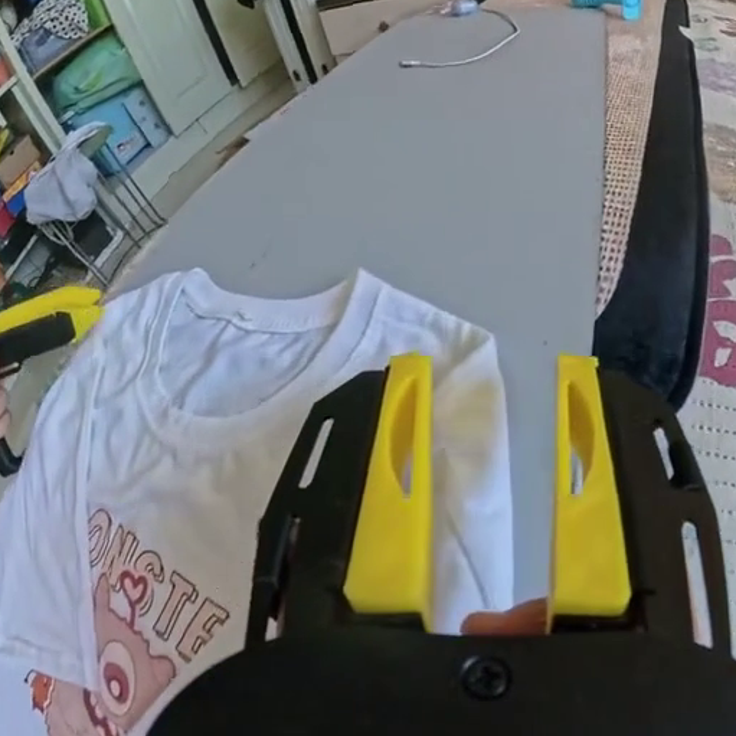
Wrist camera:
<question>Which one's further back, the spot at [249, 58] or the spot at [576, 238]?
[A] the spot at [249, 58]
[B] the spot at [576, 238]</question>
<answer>[A] the spot at [249, 58]</answer>
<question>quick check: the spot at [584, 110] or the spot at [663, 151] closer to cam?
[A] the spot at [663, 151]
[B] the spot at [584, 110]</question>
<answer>[A] the spot at [663, 151]</answer>
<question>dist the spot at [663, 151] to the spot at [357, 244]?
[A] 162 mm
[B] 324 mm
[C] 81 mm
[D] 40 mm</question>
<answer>[B] 324 mm</answer>
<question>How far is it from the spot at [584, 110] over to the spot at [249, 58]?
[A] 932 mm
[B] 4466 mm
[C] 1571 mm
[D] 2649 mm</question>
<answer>[D] 2649 mm</answer>
